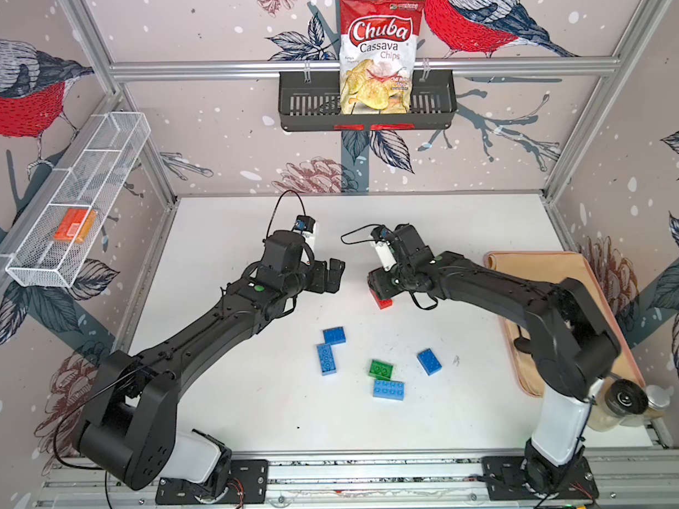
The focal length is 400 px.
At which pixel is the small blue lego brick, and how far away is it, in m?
(335, 336), 0.915 m
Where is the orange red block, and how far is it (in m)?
(74, 226), 0.724 m
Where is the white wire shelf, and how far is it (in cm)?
(50, 254), 70.8 cm
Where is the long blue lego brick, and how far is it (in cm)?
(327, 366), 88.0 cm
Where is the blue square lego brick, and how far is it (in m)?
(426, 358), 0.885 m
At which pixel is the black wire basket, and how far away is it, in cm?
(305, 100), 96.3 cm
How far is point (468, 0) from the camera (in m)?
0.871
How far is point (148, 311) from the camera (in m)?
0.980
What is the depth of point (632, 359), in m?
0.884
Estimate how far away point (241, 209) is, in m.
1.221
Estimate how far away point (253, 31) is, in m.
0.913
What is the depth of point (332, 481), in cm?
75.8
